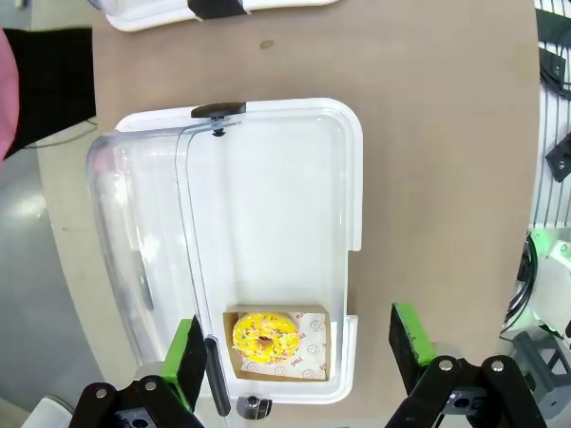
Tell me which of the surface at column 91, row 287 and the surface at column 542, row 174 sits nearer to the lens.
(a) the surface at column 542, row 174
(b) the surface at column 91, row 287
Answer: (a) the surface at column 542, row 174
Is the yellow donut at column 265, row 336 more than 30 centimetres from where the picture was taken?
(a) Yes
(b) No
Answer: (a) Yes
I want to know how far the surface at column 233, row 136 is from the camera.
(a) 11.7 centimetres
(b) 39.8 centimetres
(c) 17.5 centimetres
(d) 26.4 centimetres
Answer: (b) 39.8 centimetres
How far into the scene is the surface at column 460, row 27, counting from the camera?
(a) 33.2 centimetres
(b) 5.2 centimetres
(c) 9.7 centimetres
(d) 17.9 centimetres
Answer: (a) 33.2 centimetres
